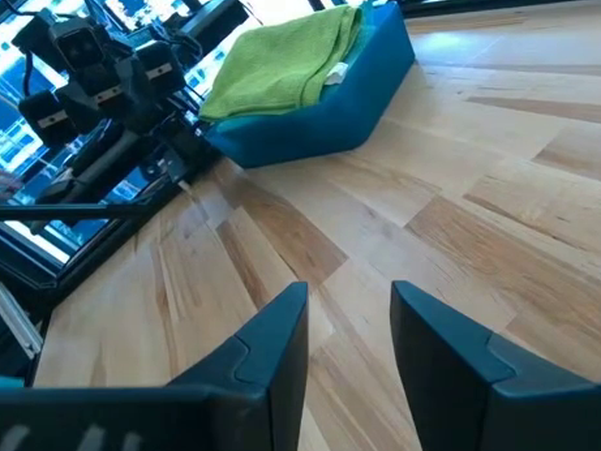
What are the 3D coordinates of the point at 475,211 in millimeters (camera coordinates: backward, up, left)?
(-291, 10, -122)

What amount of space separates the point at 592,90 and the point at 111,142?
1.077 m

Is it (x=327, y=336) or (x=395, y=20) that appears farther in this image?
(x=395, y=20)

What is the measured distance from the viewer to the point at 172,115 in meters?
0.675

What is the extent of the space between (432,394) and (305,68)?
44.1 cm

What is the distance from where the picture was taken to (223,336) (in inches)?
14.69

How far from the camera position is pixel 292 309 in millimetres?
86

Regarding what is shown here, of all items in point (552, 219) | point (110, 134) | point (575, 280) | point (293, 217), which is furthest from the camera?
point (110, 134)

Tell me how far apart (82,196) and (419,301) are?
3.652 ft

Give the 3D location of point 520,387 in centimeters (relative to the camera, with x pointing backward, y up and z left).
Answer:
(-5.6, -2.2, -3.0)

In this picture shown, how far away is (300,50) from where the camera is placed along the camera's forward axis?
507 millimetres

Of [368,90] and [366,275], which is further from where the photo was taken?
[368,90]

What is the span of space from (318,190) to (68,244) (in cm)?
55.5

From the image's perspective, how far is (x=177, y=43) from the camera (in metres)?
0.560

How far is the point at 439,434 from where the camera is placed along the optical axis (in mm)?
75

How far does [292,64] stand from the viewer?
500 mm

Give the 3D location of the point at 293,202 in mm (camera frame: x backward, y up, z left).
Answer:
(-459, 25, 6)

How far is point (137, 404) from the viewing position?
0.115 ft

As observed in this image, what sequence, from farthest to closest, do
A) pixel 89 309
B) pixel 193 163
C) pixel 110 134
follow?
pixel 110 134 → pixel 193 163 → pixel 89 309

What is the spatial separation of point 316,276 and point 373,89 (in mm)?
228

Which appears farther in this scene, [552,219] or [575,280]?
[552,219]

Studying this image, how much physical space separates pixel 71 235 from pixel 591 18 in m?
0.812

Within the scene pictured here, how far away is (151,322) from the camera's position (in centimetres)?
47.2
